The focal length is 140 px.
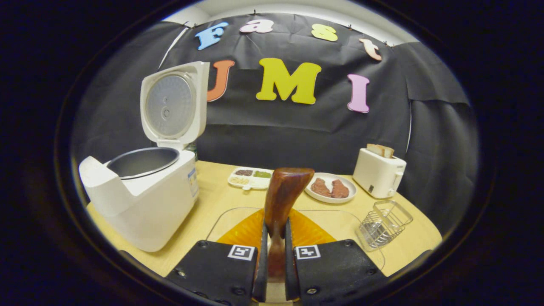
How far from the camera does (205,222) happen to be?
252mm

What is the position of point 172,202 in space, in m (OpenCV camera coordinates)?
(-0.188, 0.096, 0.186)

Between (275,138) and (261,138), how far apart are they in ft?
0.268

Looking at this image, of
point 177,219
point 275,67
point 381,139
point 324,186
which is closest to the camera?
point 177,219

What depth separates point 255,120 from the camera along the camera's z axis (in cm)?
74.8

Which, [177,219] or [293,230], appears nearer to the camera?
[293,230]

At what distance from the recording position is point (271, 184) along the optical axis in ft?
0.311

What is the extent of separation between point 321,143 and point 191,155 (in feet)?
2.306

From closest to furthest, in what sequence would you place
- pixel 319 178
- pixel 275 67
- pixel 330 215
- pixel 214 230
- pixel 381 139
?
pixel 214 230 < pixel 330 215 < pixel 319 178 < pixel 275 67 < pixel 381 139

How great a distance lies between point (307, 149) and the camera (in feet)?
2.627

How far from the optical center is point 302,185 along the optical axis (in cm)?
9.2

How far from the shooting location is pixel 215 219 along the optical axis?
270 mm

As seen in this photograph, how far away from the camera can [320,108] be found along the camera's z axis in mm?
715

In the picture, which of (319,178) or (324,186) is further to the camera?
(319,178)

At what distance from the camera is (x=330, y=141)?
2.545 ft

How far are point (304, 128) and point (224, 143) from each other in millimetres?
491

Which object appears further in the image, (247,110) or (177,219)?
(247,110)

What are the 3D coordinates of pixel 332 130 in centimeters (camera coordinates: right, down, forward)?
(35.3, -17.7, 75.3)

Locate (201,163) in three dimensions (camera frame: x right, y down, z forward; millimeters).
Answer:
(-362, 41, 614)

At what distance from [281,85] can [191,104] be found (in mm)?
584

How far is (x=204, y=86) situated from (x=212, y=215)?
34.3cm

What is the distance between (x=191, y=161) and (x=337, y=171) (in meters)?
0.838

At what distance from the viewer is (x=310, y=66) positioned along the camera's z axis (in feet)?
2.021
